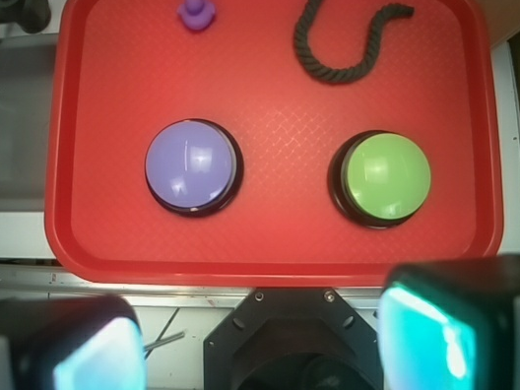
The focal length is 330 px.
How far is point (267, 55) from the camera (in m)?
0.304
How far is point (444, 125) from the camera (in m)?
0.307
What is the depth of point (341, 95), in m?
0.304
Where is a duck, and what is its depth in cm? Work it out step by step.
Pixel: (197, 11)
Edge pixels: (184, 1), (209, 23)
Apparent span = sqrt((209 - 184)**2 + (23 - 1)**2) = 33 px
Physical span ~ 2.8 cm
Distance from the camera = focal length * physical span / apparent span = 330 * 2.8 / 33 = 28.0 cm
